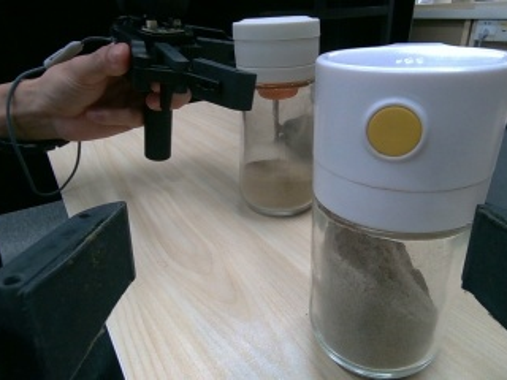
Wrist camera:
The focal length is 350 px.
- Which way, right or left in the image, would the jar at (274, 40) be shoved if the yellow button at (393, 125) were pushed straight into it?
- left
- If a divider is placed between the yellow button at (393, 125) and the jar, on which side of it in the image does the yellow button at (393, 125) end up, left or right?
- right
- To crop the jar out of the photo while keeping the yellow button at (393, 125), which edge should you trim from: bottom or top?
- top
